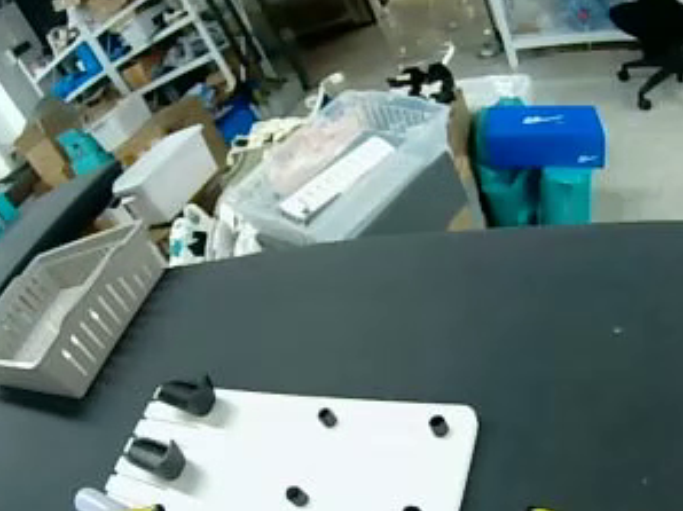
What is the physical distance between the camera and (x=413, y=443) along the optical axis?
0.281 m

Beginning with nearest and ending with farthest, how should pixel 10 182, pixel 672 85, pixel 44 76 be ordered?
pixel 672 85
pixel 10 182
pixel 44 76

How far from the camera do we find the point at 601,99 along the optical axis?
2.073 m

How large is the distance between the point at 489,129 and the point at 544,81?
60.36 inches

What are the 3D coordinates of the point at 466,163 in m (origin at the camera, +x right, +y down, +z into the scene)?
(0.321, -0.245, 1.217)

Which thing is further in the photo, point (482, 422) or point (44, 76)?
point (44, 76)

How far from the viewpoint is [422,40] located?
382.9 centimetres

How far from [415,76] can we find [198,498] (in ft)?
4.205

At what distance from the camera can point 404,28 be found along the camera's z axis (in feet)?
14.196

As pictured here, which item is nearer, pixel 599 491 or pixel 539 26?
pixel 599 491

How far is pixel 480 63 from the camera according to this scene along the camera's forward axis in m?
2.979

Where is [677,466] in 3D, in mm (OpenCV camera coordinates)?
(190, 109, 204)

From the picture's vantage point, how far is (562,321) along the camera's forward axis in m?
0.316

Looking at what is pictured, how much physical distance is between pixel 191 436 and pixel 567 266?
333 millimetres

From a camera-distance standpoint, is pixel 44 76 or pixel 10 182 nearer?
pixel 10 182

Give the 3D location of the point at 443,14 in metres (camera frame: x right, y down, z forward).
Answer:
(0.955, -2.362, 4.203)

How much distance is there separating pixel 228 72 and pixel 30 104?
2.441 metres

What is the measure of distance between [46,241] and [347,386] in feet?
4.244

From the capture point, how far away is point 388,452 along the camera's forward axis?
28.3 cm

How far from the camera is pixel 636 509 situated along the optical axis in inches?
7.78

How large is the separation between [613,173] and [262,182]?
52.72 inches

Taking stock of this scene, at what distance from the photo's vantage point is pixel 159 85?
3779 millimetres

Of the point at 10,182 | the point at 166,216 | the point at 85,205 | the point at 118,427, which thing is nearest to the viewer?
the point at 118,427
